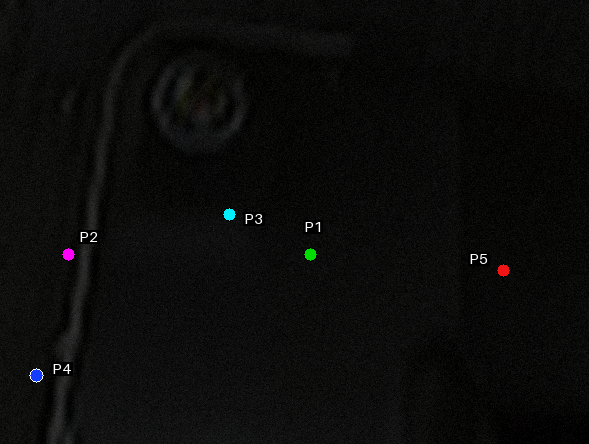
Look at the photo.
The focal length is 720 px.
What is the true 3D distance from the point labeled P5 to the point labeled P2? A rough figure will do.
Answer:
Straight line: 398 mm.
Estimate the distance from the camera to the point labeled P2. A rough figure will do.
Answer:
The camera is 678 mm from the point labeled P2.
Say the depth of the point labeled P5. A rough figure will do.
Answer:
About 496 mm from the camera.
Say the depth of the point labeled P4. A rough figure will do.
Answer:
It's roughly 665 mm from the lens.
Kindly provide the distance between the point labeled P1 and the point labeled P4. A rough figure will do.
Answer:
Around 355 mm.
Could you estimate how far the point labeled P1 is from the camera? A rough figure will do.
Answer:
Close to 436 mm.
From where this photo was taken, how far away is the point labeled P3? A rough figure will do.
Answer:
431 mm.
